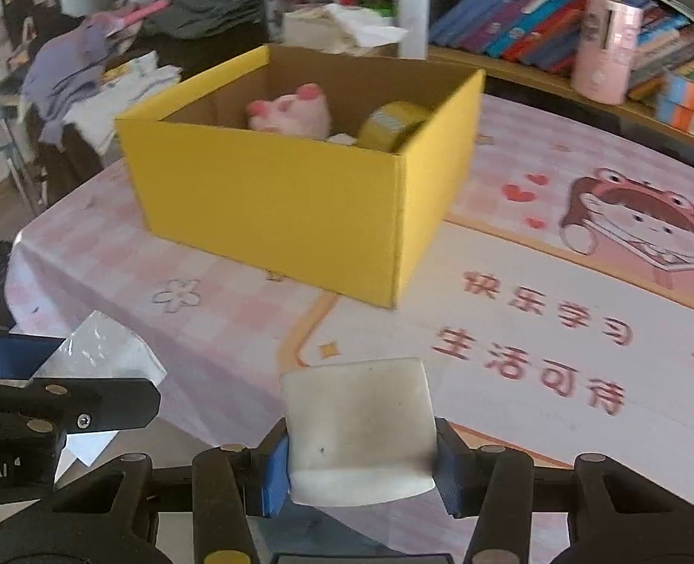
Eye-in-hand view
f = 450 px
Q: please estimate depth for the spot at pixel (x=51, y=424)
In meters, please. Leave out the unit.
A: 0.095
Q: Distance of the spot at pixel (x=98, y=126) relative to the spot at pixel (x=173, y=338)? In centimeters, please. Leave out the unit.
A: 53.3
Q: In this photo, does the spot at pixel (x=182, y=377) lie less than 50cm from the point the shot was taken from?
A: Yes.
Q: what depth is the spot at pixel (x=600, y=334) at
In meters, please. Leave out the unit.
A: 0.299
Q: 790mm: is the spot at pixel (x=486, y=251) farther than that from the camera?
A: No.
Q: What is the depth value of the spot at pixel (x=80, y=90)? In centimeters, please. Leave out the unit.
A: 65.4
